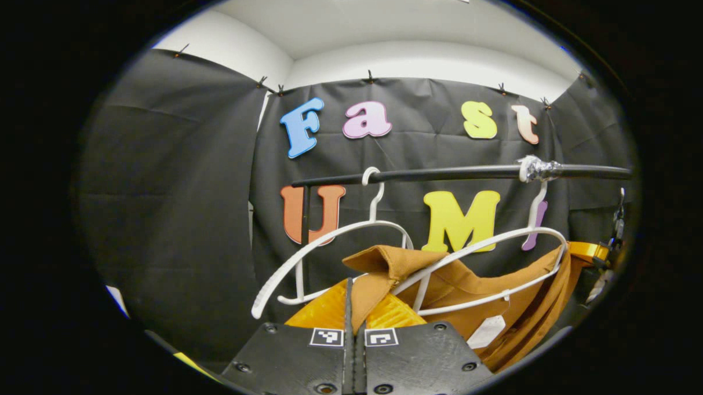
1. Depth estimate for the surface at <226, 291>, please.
about 0.565 m
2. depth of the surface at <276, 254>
about 0.772 m
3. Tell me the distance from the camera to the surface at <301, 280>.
about 0.159 m
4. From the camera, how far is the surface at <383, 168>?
about 0.711 m
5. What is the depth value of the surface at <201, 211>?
about 0.546 m
